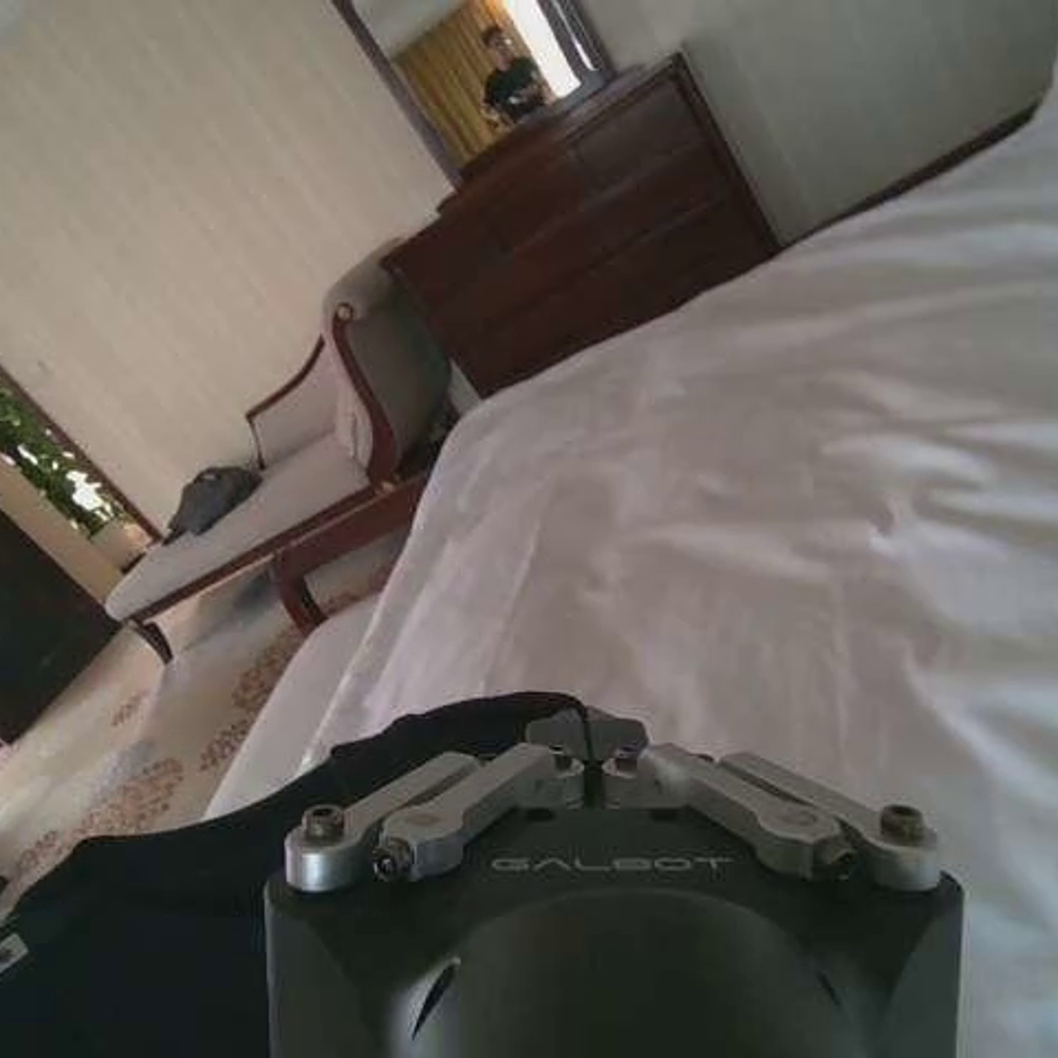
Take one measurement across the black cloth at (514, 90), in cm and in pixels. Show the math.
Real size ≈ 17.8 cm
Edge pixels: (489, 105), (535, 79)
Size in the image = sqrt((535 - 489)^2 + (105 - 79)^2) = 53 px
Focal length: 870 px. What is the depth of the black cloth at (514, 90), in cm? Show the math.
Distance = focal length * real size / size in the image = 870 * 17.8 / 53 = 292.2 cm
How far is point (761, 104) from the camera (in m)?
2.867
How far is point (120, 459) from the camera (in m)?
4.092
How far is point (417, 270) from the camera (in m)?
2.881
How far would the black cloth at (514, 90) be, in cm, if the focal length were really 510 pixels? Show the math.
Distance = focal length * real size / size in the image = 510 * 17.8 / 53 = 171.3 cm
